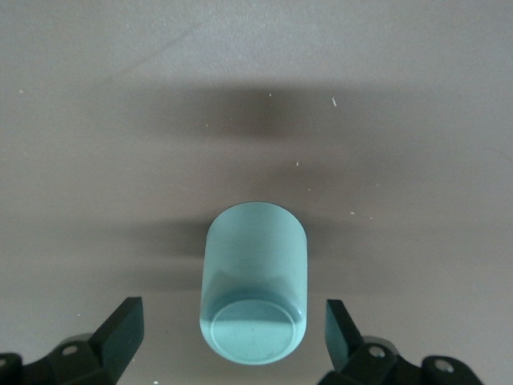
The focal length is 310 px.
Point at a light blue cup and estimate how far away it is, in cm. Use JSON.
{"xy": [253, 288], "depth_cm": 15.1}
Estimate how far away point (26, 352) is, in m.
0.28
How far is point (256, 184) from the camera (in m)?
0.22
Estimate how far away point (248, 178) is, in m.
0.21
